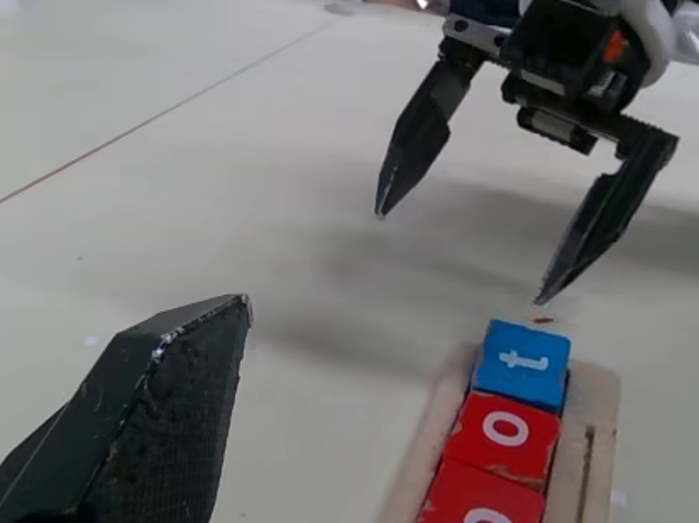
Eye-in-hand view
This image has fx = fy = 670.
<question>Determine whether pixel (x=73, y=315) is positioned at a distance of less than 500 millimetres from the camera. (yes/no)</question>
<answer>Yes.</answer>
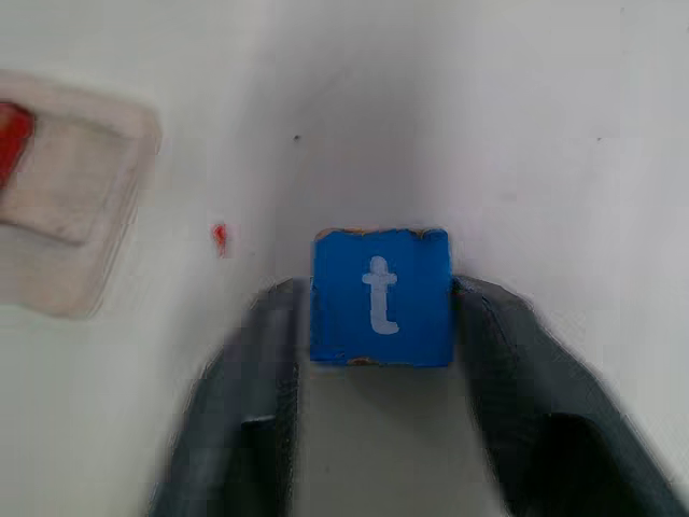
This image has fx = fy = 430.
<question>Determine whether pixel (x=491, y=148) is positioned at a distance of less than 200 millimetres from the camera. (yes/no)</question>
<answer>Yes.</answer>
